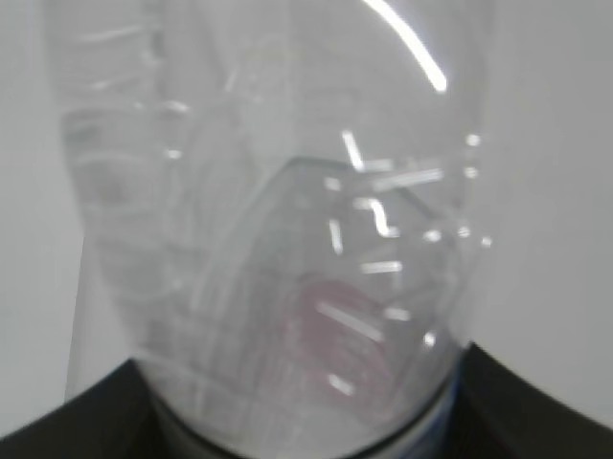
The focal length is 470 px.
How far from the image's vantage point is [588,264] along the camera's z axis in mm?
340

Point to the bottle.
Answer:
[288, 240]

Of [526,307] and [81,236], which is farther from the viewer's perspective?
[81,236]

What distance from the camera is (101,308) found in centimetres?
46.6

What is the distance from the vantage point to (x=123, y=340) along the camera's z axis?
462mm

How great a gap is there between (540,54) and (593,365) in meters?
0.24

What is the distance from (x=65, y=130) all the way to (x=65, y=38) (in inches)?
3.31

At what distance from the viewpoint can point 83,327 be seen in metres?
0.47

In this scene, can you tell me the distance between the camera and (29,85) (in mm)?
398

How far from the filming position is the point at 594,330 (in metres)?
0.33

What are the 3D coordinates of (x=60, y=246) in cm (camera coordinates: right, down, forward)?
(-23.7, 3.3, 45.3)

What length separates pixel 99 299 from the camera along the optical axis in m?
0.47

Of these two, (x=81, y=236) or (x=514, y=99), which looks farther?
(x=81, y=236)

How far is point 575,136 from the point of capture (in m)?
0.36

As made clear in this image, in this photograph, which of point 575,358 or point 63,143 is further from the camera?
point 63,143

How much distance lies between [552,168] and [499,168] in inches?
1.47

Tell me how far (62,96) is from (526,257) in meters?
0.43

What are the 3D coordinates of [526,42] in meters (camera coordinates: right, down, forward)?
(0.179, -0.140, 0.390)
